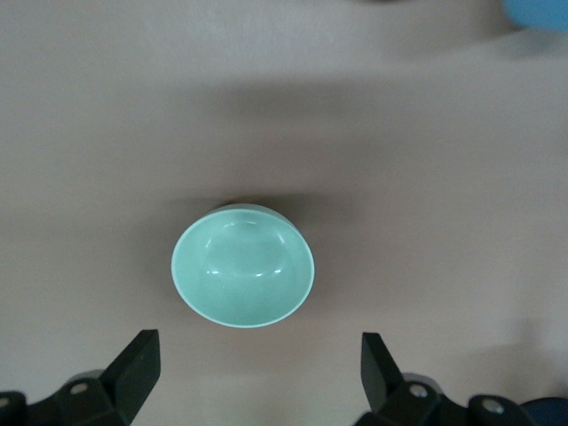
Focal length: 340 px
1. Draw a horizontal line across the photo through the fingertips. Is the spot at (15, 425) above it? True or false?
False
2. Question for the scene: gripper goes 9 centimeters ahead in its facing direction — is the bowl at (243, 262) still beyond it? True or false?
True
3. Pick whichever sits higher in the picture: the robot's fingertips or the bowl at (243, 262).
The bowl at (243, 262)
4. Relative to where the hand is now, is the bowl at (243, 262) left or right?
left
